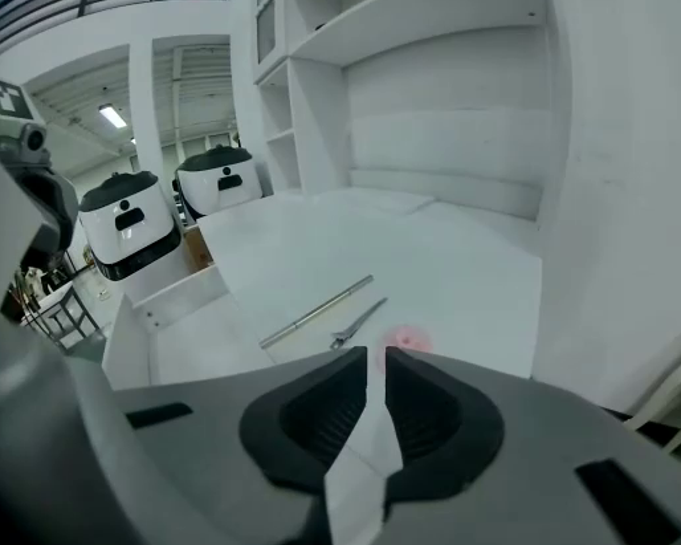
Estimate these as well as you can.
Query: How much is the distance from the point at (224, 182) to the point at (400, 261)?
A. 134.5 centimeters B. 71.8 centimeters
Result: A
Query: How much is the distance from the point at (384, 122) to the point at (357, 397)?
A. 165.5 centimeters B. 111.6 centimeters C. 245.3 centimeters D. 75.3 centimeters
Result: D
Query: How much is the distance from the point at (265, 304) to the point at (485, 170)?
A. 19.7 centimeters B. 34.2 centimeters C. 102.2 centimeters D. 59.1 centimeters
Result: D
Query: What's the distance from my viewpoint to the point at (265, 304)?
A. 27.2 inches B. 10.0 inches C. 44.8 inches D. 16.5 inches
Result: B
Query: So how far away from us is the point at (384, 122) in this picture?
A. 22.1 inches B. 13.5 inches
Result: A
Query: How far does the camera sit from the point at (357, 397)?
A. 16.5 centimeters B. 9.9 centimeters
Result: B
